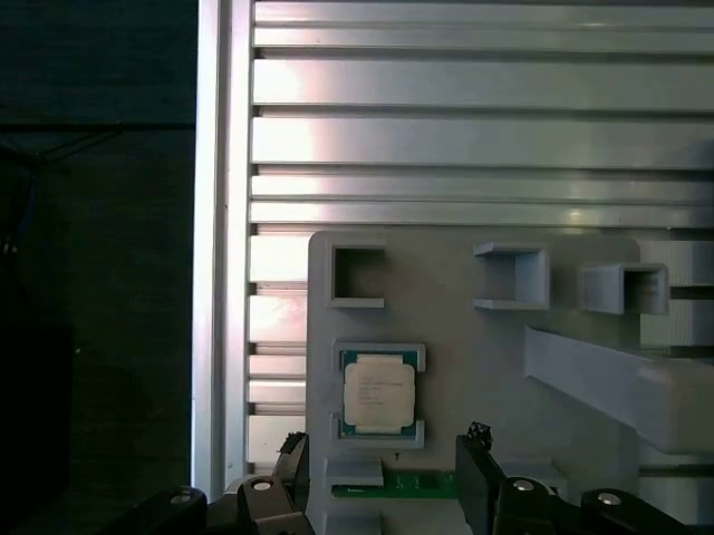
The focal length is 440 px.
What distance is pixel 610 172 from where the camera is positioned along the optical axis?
295 mm

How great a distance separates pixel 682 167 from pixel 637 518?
0.285m

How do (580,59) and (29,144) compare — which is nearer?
(580,59)

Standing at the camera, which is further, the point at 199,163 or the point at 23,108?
the point at 23,108

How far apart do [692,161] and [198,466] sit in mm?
390

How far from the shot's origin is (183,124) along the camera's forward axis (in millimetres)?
1136

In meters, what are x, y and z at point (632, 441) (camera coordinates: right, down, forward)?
(0.182, 0.111, 0.288)

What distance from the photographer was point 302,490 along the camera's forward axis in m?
0.134

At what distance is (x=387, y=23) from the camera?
0.298 metres

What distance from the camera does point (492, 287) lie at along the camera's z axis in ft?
0.944

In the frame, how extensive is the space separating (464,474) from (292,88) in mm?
259

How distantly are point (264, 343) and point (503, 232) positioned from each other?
176 mm

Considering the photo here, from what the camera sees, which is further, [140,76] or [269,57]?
[140,76]

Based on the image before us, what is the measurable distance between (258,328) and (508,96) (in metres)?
0.229

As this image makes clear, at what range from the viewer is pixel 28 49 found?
1160 millimetres

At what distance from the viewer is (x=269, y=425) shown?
0.293 meters

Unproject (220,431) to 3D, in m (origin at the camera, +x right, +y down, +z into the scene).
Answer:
(-0.091, 0.107, 0.296)

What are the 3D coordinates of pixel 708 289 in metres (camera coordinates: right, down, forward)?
(0.239, 0.011, 0.295)

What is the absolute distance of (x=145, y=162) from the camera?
1.142 m

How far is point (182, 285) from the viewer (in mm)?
1137

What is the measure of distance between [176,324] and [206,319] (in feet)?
3.021
